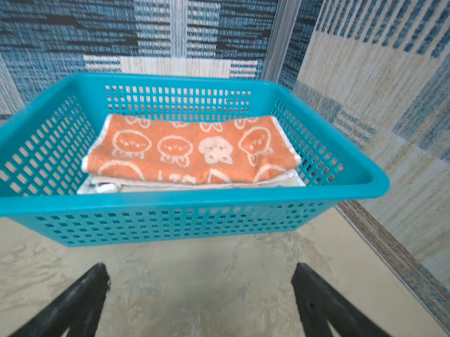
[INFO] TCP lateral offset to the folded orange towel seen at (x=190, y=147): Left 12 mm.
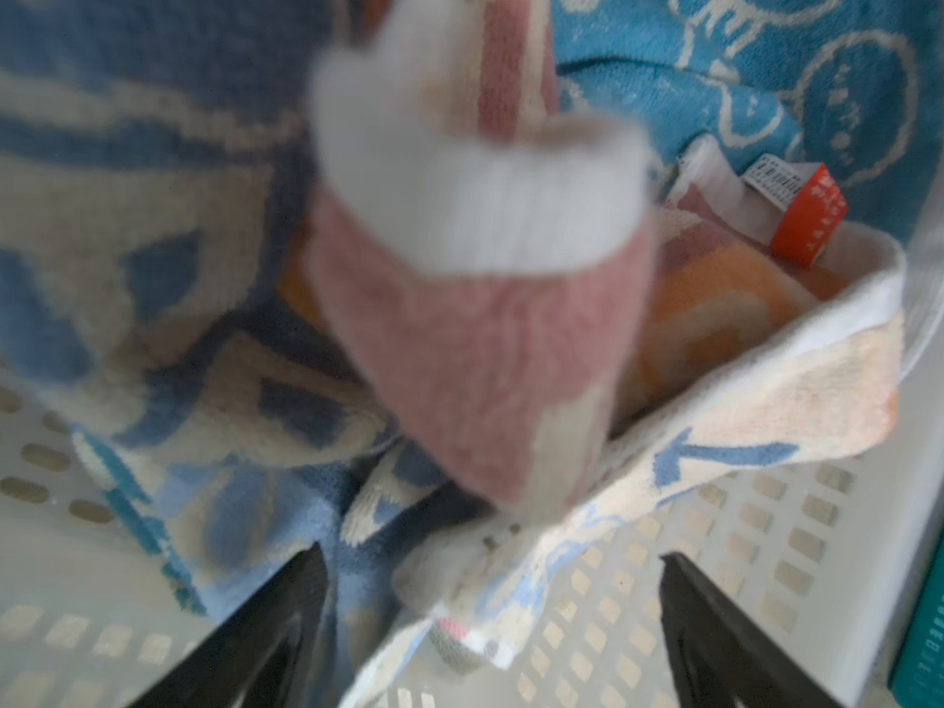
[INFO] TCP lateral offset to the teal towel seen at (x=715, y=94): Right 73 mm.
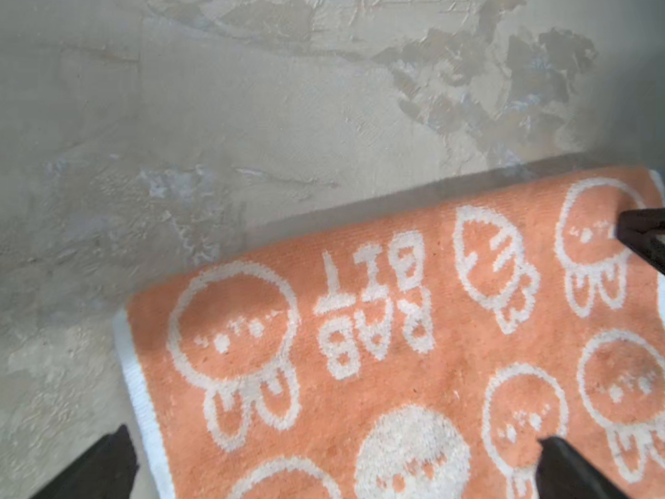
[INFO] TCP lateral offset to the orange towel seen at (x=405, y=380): Right 34 mm.
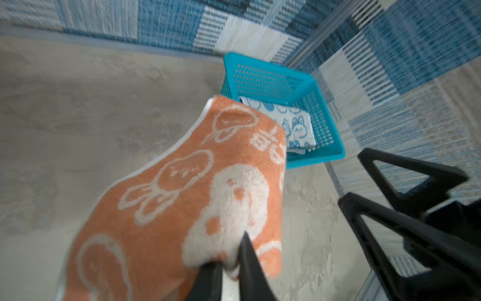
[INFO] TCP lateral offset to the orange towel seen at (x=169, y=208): Left 33 mm.
